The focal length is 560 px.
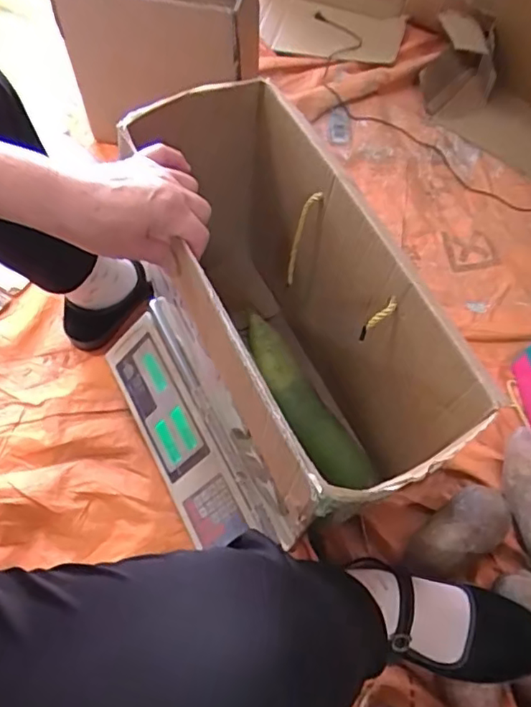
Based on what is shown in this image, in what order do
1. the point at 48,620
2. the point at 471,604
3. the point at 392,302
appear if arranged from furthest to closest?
the point at 471,604 → the point at 392,302 → the point at 48,620

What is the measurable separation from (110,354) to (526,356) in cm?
57.3

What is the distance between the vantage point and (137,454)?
2.349 ft

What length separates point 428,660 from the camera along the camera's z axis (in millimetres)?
564

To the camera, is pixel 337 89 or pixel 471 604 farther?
pixel 337 89

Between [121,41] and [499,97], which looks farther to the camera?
[499,97]

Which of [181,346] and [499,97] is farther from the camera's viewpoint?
[499,97]

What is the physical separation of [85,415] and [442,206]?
670mm

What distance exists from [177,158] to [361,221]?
15.8 centimetres

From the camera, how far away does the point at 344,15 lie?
4.040ft

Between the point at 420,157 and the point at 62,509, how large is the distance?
0.838 meters

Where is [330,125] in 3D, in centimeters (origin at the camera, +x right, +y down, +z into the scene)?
(12.2, -42.7, 105.5)

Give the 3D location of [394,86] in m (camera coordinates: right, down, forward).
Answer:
(0.250, -0.520, 1.095)

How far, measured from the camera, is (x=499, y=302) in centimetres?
85.7

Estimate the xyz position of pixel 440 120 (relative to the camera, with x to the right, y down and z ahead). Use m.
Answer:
(0.335, -0.446, 1.075)

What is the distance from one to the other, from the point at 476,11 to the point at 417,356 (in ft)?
2.915

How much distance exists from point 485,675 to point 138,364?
1.721 feet

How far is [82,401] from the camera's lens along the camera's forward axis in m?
0.742

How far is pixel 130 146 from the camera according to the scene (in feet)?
1.521

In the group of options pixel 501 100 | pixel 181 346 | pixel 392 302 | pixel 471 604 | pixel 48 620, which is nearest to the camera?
pixel 48 620

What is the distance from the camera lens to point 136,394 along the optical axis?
0.744 meters

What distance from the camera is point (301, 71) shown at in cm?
110.6

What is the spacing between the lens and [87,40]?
31.61 inches
